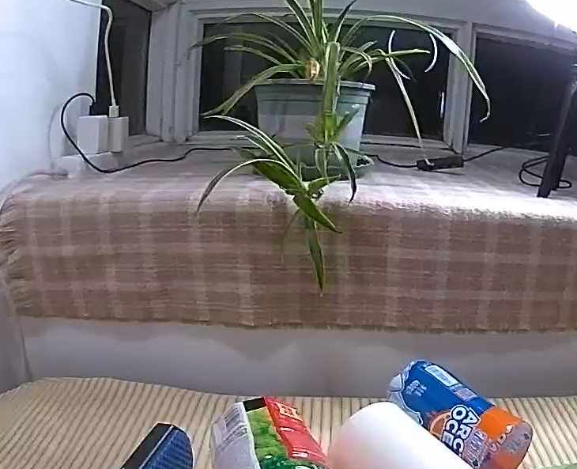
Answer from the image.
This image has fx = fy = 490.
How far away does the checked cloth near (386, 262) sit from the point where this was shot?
About 451 mm.
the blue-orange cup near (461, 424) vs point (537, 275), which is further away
Point (537, 275).
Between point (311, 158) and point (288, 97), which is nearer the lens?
Point (311, 158).
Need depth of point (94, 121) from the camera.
About 640 mm.
